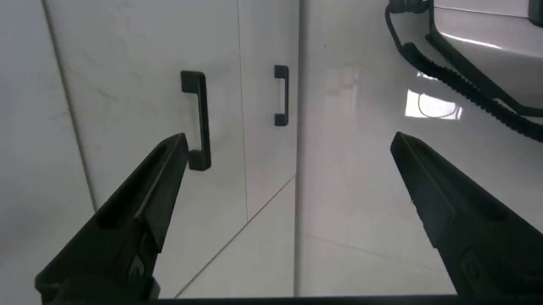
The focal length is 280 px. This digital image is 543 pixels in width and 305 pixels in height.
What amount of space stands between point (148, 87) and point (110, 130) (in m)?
0.049

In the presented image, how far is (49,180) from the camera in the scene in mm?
176

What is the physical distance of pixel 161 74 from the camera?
0.245 m

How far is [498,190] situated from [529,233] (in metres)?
0.605

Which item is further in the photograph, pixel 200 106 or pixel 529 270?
pixel 200 106

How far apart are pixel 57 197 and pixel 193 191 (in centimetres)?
13.4

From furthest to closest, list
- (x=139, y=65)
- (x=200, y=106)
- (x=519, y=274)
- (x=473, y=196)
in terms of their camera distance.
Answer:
1. (x=200, y=106)
2. (x=139, y=65)
3. (x=473, y=196)
4. (x=519, y=274)

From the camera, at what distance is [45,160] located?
173mm

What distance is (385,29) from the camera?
0.562 meters

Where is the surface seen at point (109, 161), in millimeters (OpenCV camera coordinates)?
(-122, 3, 211)

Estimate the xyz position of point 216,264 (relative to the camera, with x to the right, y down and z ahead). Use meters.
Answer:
(-0.067, 0.138, 0.357)

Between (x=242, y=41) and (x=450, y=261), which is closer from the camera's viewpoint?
(x=450, y=261)

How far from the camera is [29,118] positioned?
0.163 metres

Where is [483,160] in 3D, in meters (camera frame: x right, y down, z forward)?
(0.427, 0.006, 0.541)

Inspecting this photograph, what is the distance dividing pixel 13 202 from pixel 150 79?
129mm

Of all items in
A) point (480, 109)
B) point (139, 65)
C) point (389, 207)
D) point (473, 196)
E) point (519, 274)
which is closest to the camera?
point (519, 274)

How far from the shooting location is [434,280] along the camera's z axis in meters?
0.647

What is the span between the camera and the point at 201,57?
0.940 feet

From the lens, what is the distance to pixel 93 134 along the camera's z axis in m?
0.198

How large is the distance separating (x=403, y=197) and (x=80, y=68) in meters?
0.644

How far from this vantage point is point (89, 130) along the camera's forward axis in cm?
19.5

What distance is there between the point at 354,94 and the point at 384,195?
24.7 cm

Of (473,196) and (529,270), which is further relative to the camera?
(473,196)
